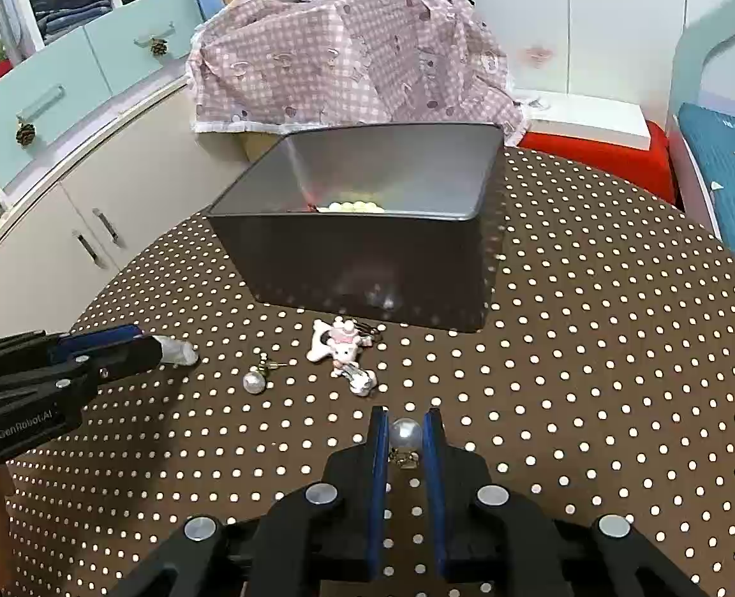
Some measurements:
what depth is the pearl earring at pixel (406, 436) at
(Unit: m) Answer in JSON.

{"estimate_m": 0.112}

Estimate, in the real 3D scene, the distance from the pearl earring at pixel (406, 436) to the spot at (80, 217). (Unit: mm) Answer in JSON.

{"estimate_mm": 923}

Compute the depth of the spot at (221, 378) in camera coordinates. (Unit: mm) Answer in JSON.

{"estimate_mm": 207}

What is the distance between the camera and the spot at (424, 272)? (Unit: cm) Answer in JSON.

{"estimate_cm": 16.8}

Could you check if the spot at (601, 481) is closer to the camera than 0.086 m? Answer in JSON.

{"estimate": false}

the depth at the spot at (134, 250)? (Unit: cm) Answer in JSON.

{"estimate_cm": 86.0}

